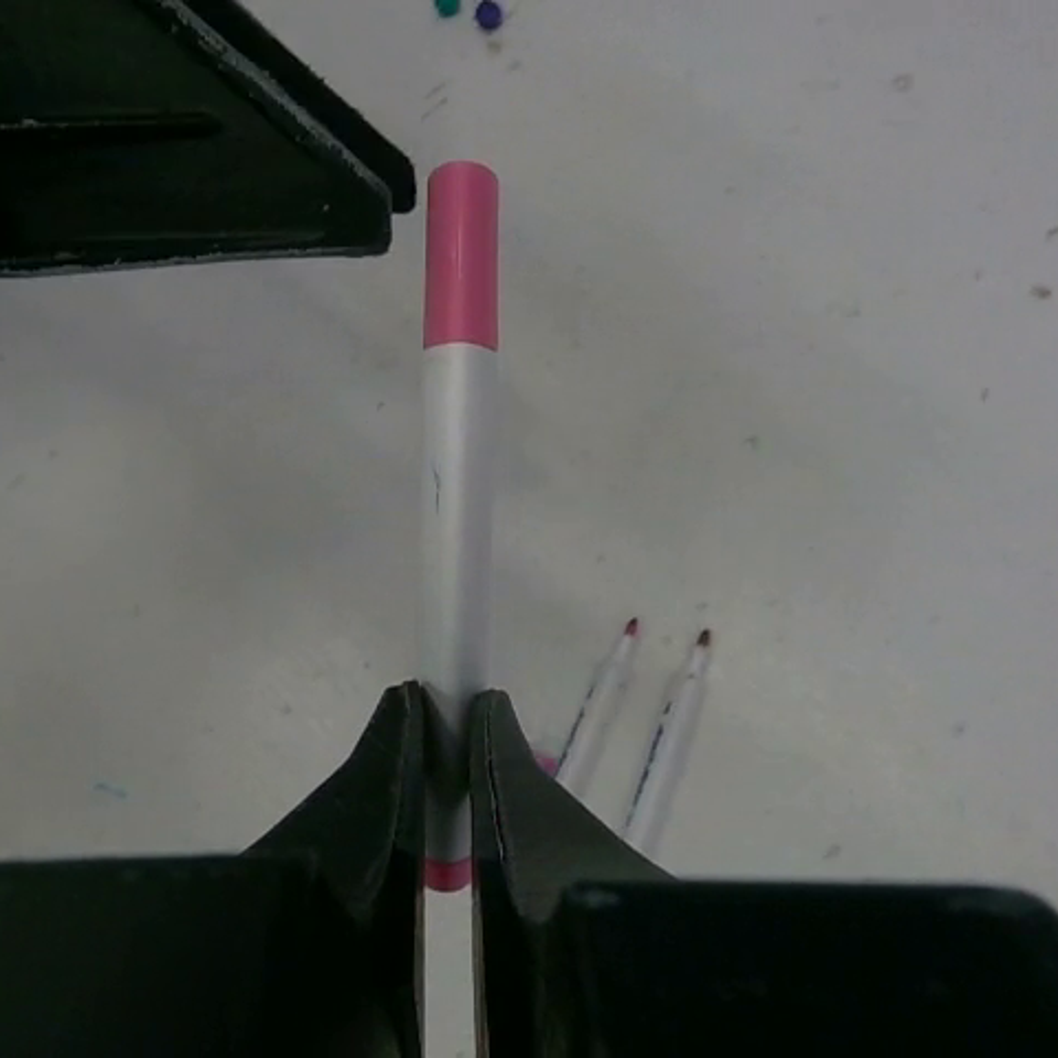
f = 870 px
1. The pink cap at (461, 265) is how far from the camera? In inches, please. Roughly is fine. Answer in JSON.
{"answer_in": 6}
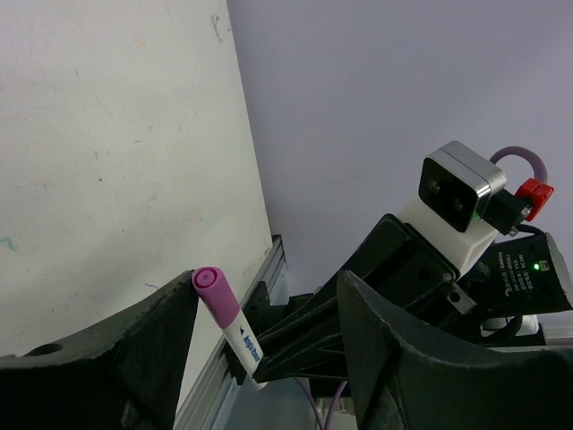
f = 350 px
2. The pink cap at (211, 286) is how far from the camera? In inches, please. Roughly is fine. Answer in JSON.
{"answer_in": 5}
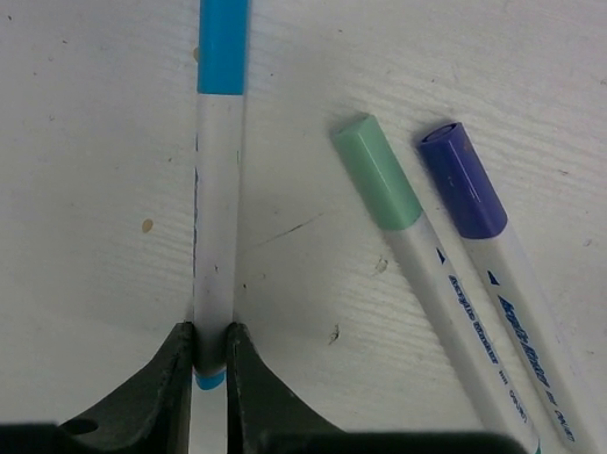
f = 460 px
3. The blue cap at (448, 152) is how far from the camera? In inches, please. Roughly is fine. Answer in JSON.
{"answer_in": 4}
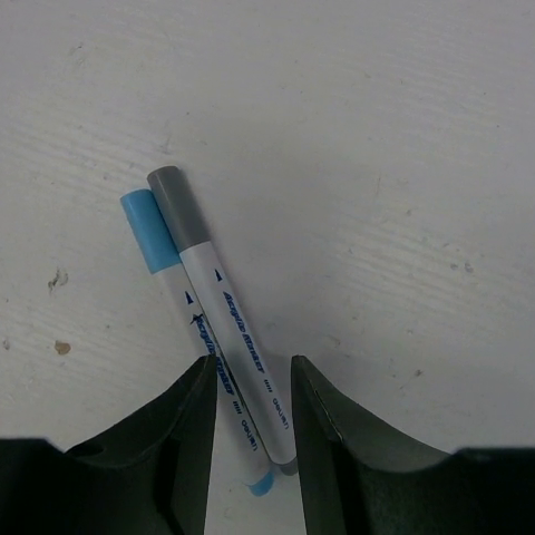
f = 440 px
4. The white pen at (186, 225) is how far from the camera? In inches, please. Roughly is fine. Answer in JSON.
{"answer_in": 6}
